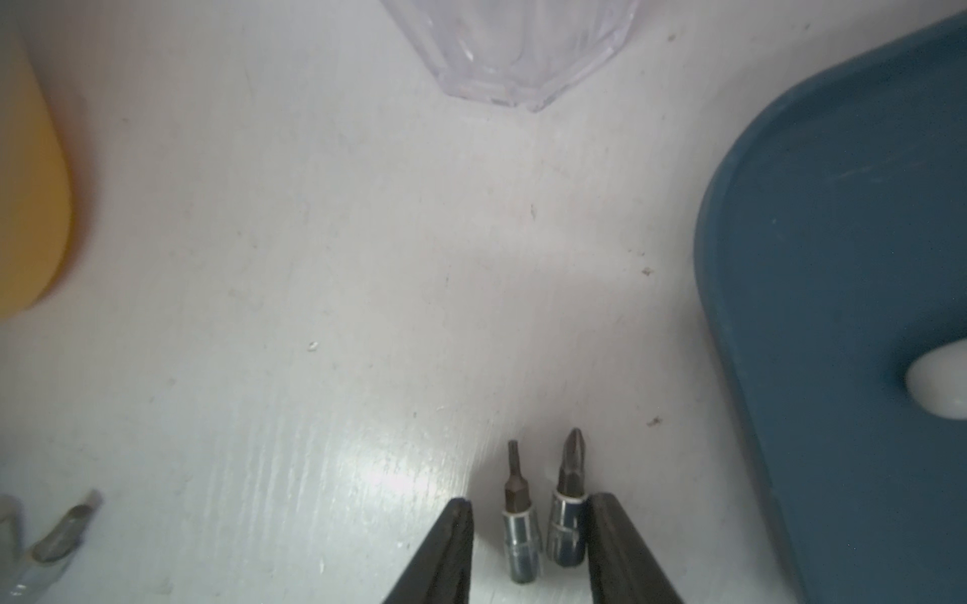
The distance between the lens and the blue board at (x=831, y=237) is 9 centimetres.
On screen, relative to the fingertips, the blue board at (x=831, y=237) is higher.
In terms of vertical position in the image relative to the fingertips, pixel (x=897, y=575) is further down.
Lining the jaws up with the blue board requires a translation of 8 centimetres right and 6 centimetres up.
